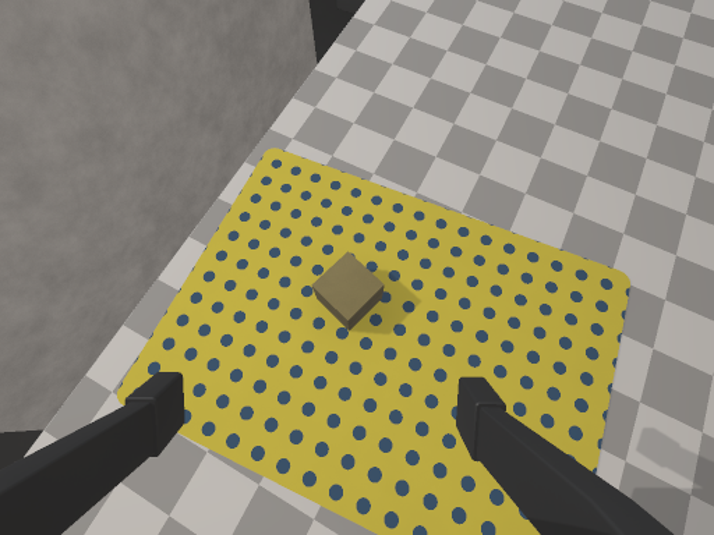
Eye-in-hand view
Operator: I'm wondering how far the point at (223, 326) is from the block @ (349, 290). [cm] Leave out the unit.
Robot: 13.7
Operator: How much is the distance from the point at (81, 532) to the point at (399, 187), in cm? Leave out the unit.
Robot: 43.9
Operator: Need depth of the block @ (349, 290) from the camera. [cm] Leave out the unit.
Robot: 33.8
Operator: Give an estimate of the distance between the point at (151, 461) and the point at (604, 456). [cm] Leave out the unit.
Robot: 40.3
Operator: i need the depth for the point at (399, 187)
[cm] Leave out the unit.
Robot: 43.3
